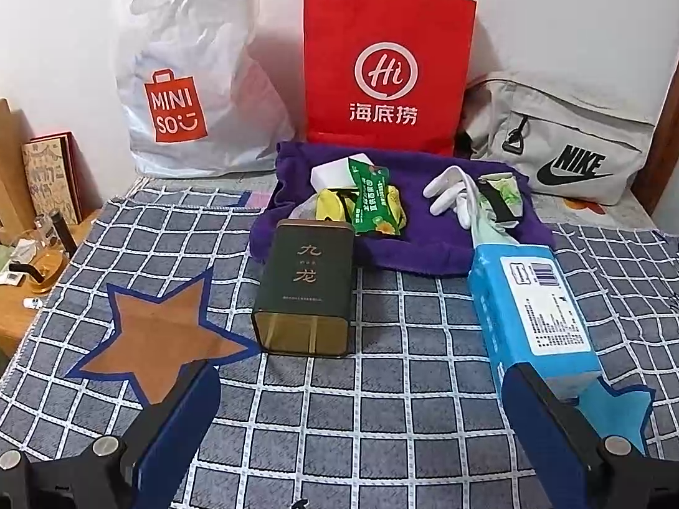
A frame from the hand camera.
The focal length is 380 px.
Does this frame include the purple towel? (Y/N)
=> Y
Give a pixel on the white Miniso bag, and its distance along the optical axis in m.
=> column 187, row 78, 0.391 m
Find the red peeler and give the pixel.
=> Can't see any red peeler
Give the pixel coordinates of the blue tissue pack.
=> column 532, row 315
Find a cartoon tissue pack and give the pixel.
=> Cartoon tissue pack not visible
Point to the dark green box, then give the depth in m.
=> column 305, row 290, 0.308 m
